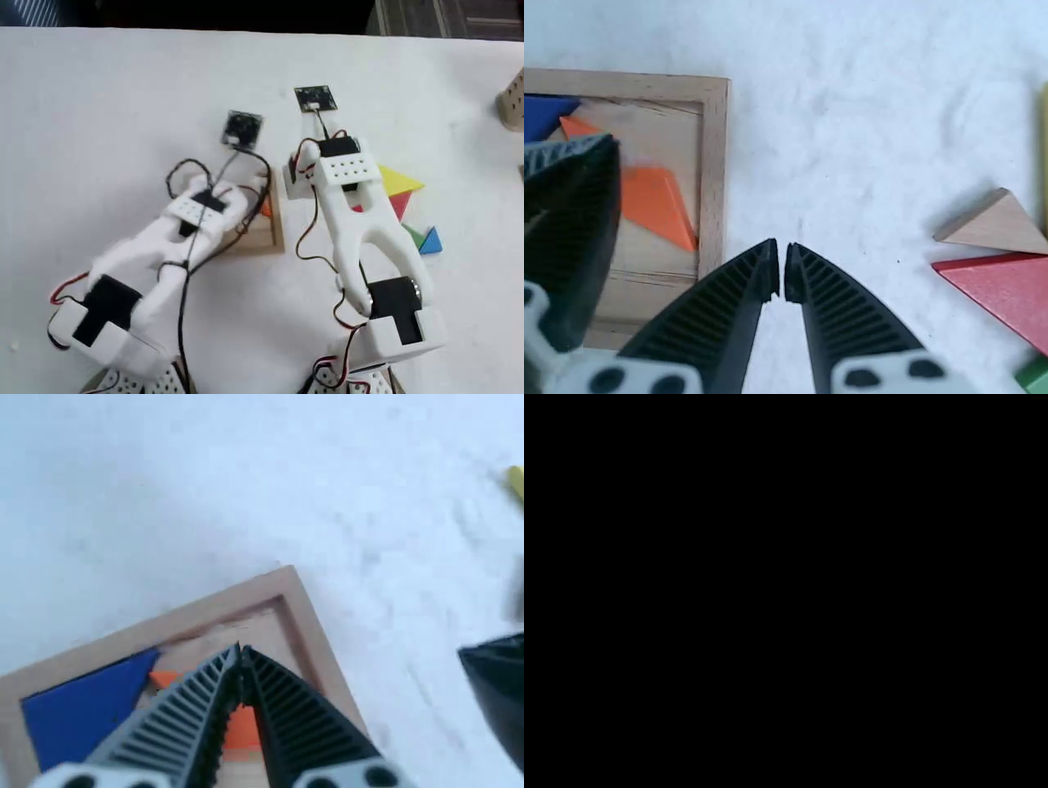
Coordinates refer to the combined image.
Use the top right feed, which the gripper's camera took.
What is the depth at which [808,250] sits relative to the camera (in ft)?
0.41

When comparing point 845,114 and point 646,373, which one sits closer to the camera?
point 646,373

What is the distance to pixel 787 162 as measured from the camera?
0.526 ft

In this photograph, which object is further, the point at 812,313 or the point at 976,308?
the point at 976,308

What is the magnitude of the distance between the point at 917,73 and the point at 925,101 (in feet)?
0.04

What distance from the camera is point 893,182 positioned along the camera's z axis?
15.9 centimetres

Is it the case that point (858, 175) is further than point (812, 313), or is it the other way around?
point (858, 175)

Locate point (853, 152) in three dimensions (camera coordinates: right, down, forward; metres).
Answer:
(0.027, -0.018, 0.158)

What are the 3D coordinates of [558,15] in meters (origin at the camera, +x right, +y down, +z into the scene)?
(-0.091, -0.073, 0.154)

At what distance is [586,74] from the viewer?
0.16 meters

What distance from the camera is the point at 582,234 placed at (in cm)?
11.1

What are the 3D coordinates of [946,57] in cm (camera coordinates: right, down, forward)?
(6.1, -5.3, 14.8)

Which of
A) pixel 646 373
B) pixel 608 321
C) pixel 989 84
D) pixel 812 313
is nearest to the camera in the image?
pixel 646 373

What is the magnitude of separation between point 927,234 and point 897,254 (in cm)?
1.4

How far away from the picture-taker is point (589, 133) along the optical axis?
0.518 ft

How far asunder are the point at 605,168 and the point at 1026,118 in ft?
0.51

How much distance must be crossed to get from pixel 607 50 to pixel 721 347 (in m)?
0.13

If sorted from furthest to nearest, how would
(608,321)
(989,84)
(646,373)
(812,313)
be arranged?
(608,321) > (989,84) > (812,313) > (646,373)

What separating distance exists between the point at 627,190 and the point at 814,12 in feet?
0.34

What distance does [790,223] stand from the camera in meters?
0.17

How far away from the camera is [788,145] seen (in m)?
0.16

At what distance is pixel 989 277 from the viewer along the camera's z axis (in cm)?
15.7
